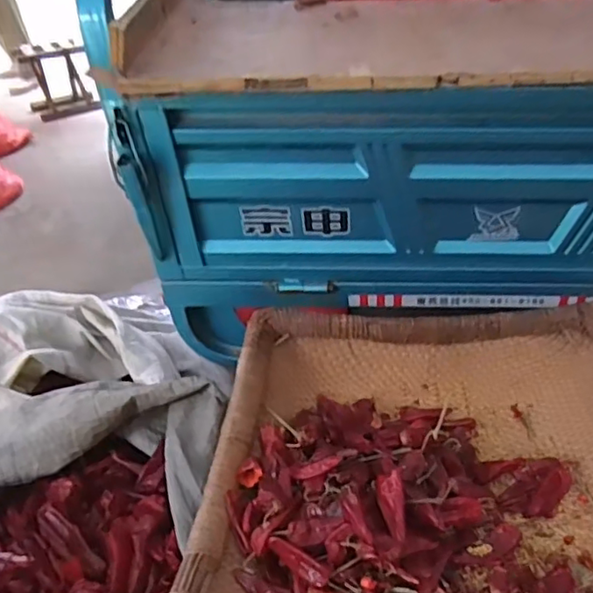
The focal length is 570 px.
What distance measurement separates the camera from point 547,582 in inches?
22.16

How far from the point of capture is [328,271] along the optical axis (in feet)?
3.176

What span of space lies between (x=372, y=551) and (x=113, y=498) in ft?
1.161

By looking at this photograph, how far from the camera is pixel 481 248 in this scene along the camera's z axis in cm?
92.4

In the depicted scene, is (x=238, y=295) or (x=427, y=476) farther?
(x=238, y=295)

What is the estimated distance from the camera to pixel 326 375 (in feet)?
2.974

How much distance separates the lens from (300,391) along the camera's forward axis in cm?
88.3

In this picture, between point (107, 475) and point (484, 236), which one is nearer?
point (107, 475)

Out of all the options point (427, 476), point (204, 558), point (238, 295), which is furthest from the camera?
point (238, 295)

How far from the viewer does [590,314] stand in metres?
0.847

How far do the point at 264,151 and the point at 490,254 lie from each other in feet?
1.239

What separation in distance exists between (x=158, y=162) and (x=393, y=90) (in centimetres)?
34.4

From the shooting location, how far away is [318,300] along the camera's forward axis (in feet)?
3.402

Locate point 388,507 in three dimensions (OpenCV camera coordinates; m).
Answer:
(0.108, 0.247, 0.627)

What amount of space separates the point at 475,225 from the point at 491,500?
42.6 cm

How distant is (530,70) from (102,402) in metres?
0.677

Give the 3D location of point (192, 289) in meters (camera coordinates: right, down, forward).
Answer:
(-0.172, -0.001, 1.033)

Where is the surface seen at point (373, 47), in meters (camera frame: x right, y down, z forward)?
(0.114, -0.330, 0.878)

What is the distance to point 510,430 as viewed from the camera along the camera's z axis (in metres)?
0.819

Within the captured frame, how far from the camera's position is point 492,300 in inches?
37.80

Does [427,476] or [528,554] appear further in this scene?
[427,476]

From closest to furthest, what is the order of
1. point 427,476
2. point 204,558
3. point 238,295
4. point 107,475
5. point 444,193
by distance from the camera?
point 204,558 → point 427,476 → point 107,475 → point 444,193 → point 238,295

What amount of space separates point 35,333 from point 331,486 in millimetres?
936
